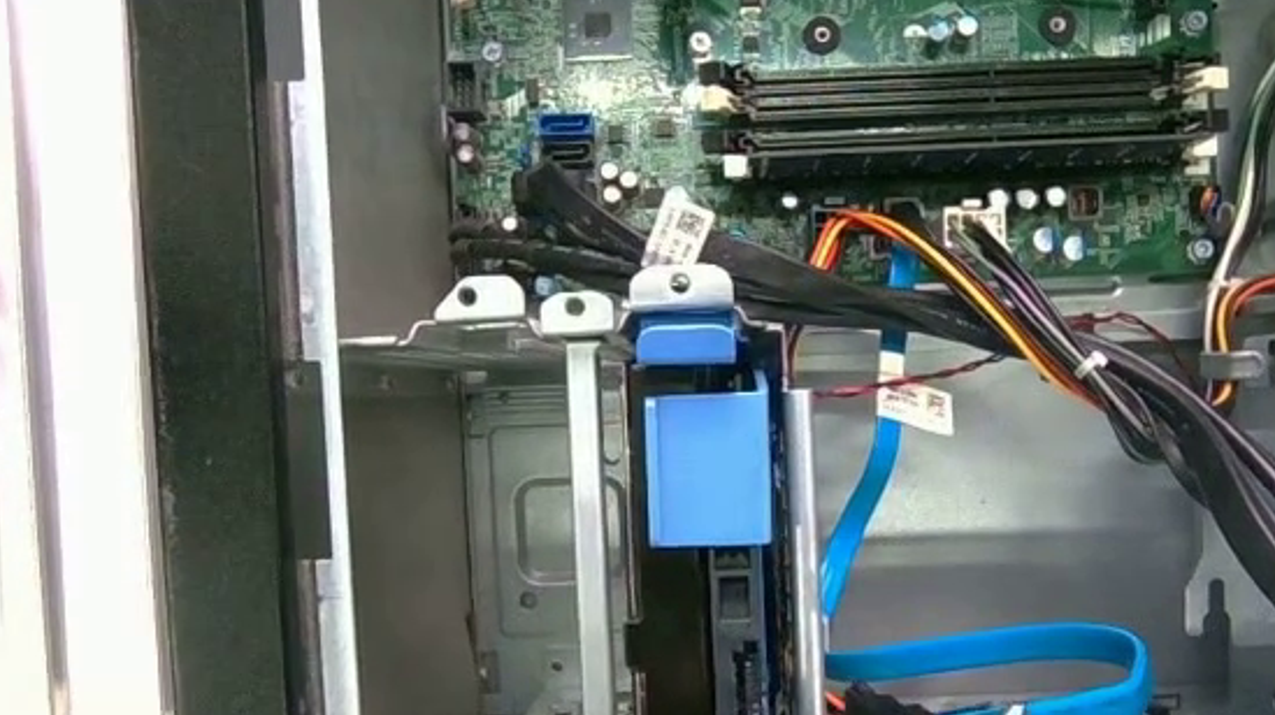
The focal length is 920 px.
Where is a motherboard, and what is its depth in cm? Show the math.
Position in the image: (790, 40)
Edge pixels: (449, 67), (1213, 67)
Apparent size = 1213 − 449 = 764 px
Real size ≈ 23.7 cm
Depth = focal length × real size / apparent size = 920 × 23.7 / 764 = 28.5 cm
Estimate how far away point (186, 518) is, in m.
0.143
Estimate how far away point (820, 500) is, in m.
0.320
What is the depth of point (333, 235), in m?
0.151
